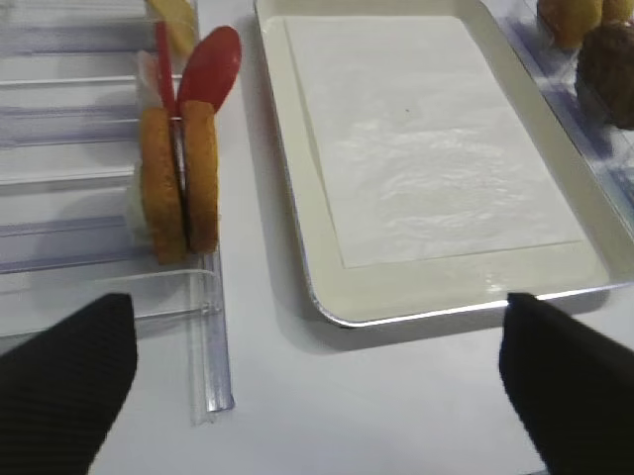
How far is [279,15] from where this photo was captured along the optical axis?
0.506m

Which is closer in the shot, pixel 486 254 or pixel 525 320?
pixel 525 320

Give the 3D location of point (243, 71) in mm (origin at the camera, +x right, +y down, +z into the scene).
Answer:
(-70, -134, 456)

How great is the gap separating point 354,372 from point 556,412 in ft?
0.740

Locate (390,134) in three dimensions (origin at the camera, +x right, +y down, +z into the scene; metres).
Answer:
(0.065, -0.072, 0.431)

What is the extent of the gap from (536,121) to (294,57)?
0.774 ft

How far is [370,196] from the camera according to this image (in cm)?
39.0

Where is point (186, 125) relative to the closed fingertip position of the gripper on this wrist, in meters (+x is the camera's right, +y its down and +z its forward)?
(-0.075, -0.078, 0.152)

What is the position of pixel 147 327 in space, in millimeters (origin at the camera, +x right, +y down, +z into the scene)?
(-109, 72, 311)

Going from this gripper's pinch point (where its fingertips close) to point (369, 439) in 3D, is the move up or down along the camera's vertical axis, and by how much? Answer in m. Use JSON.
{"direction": "down", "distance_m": 0.106}

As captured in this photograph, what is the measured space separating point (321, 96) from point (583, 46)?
0.254 meters

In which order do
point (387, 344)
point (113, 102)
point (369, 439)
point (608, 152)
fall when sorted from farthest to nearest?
point (608, 152) > point (113, 102) > point (387, 344) > point (369, 439)

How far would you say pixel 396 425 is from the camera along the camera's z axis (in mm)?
298

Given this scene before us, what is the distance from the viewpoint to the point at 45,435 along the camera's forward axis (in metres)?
0.084

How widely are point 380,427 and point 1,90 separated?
393 mm

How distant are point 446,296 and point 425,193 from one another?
0.091 metres

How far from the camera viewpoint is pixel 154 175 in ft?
0.857

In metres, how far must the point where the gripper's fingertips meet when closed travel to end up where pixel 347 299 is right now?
0.219

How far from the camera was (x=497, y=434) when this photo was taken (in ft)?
0.991

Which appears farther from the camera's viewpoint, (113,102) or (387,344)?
(113,102)

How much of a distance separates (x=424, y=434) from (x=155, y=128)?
241 millimetres

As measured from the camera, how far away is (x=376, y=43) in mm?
503

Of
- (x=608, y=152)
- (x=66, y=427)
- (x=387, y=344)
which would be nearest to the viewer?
(x=66, y=427)

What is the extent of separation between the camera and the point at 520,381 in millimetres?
110

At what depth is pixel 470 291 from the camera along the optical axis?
0.354 m

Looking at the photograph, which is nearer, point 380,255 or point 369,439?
point 369,439

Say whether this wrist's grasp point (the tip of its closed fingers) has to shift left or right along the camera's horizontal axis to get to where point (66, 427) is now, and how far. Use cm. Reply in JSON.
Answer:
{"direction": "left", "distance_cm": 4.8}
